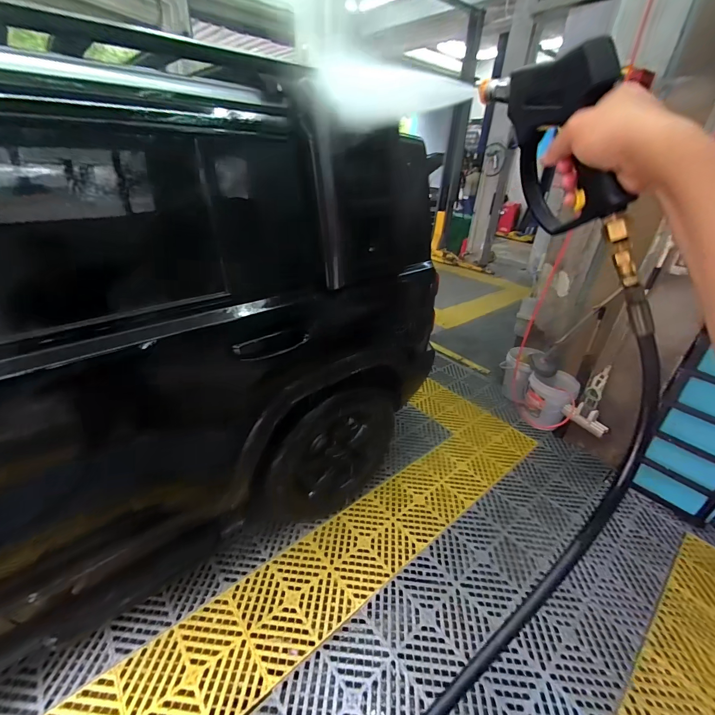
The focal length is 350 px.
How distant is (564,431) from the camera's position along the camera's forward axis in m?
2.47

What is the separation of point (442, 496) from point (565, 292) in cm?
170.0

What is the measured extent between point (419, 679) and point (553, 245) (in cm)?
253.9

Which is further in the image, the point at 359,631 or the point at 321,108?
the point at 359,631

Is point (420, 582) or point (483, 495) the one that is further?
point (483, 495)

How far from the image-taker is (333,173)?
1.16m

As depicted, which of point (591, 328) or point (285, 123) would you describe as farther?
point (591, 328)

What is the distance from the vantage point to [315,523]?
5.897 feet

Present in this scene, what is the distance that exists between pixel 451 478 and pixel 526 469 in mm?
535

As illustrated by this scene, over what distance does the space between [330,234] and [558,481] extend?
6.945 ft

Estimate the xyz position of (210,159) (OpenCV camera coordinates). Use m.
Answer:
(-0.418, -0.562, 0.984)

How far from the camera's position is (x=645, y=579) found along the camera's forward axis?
1.73m

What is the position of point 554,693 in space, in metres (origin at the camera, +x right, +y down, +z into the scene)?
(0.734, 1.250, 1.291)

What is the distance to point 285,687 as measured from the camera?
123.4 centimetres

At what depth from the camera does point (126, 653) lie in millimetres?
1281

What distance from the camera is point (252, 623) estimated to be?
1.40m

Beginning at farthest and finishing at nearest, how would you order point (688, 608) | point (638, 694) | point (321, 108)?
point (688, 608), point (638, 694), point (321, 108)

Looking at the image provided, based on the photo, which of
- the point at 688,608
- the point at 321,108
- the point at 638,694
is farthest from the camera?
the point at 688,608

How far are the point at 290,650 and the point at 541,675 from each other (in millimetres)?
971

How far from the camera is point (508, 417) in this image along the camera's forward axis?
2671 mm

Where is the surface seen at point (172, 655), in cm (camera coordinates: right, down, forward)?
(-68.2, 109.8, 127.9)

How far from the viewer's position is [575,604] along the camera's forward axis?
5.190ft

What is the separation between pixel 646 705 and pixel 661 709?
56mm
